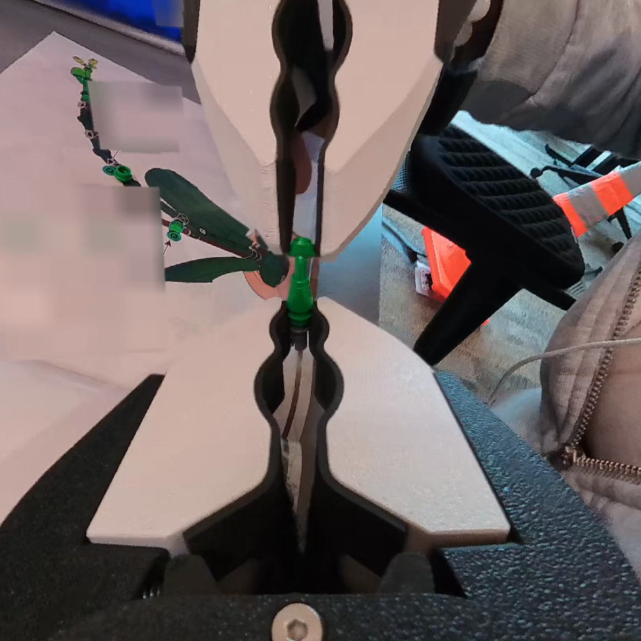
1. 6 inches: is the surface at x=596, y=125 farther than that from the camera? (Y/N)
Y
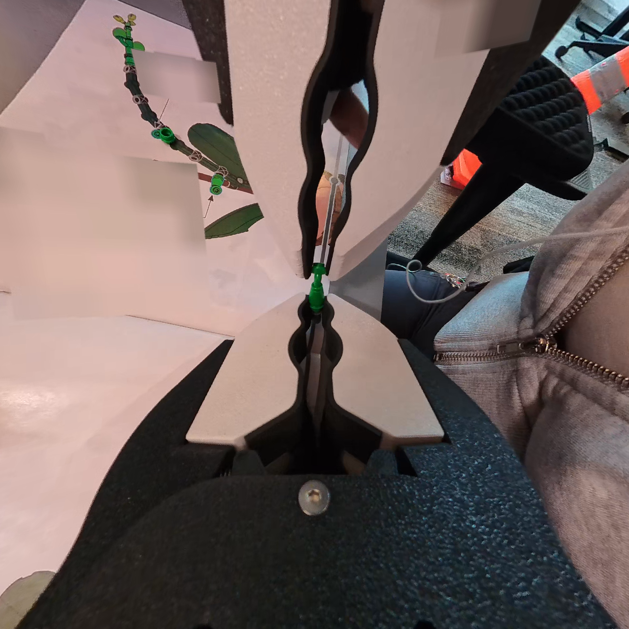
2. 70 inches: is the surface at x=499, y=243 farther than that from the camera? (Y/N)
N
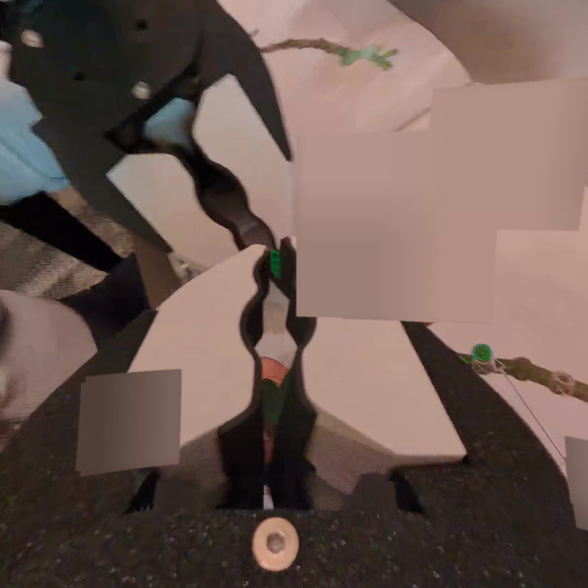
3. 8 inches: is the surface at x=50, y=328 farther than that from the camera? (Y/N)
Y
